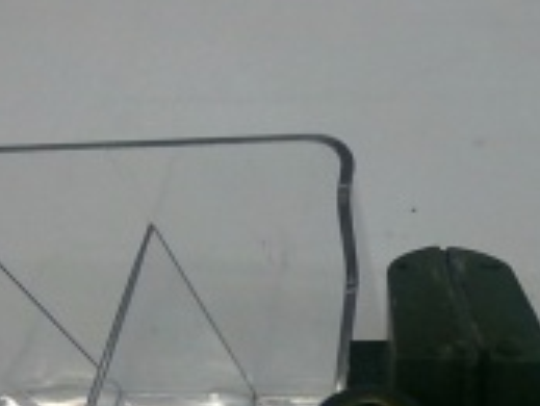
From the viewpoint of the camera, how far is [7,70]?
0.34 m

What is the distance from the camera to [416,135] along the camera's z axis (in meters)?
0.25

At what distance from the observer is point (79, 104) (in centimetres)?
31.0

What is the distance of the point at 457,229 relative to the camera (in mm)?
220

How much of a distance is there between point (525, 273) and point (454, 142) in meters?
0.06

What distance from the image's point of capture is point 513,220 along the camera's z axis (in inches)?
8.52

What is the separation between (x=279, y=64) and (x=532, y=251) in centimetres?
14.0

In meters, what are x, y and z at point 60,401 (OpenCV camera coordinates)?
(-0.063, 0.061, 0.215)

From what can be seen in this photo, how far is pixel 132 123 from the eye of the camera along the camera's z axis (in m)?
0.29

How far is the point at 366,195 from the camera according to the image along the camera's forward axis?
0.24 m

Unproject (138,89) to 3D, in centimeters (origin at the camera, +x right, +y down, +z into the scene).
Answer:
(-5.4, -4.8, 30.7)

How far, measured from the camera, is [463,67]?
270mm

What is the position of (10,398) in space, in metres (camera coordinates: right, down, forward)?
(-0.078, 0.061, 0.219)

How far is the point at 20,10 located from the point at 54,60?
5.3cm

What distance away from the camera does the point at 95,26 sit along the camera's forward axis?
0.35 meters
